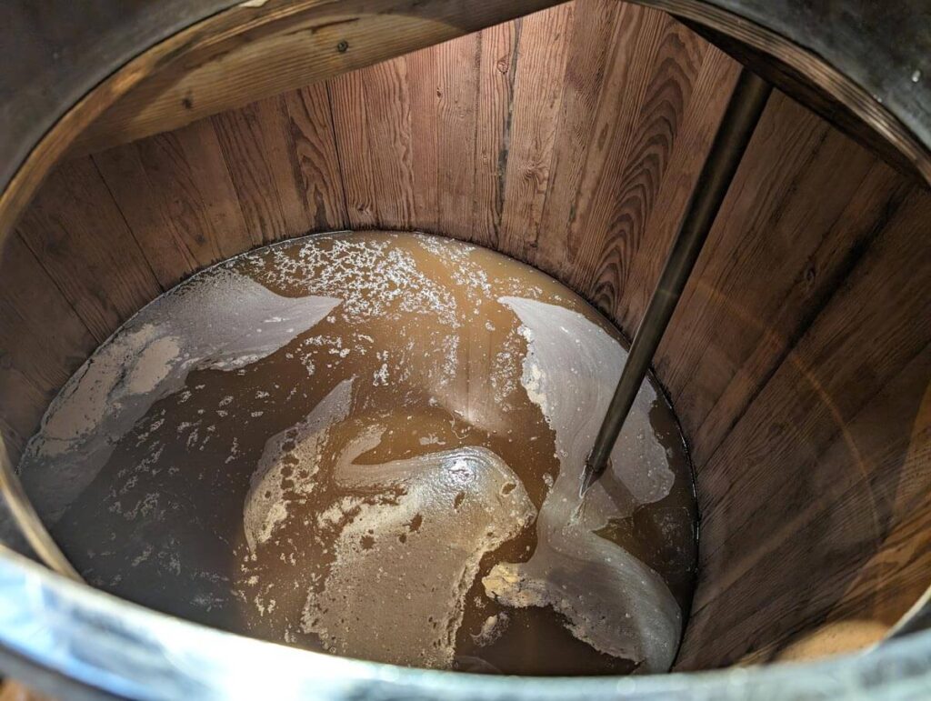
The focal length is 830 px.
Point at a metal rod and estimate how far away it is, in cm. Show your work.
Location: (681, 258)
Opposite edges: (584, 493), (755, 75)
Size in the image = √((755 - 584)² + (493 - 75)²) = 452 px
Real size ≈ 120.0 cm
Depth = focal length · real size / size in the image = 830 · 120.0 / 452 = 220.4 cm
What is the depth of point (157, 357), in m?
3.01
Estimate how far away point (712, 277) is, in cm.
261.7
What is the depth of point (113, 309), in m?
3.02
